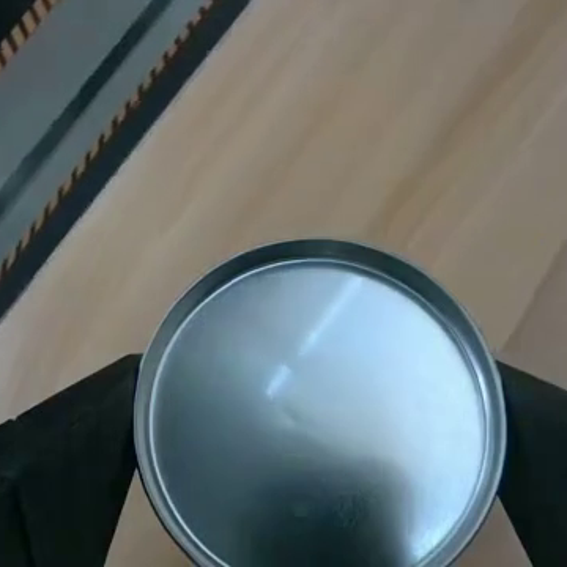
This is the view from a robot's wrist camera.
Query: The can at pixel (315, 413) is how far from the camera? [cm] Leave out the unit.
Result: 9.5
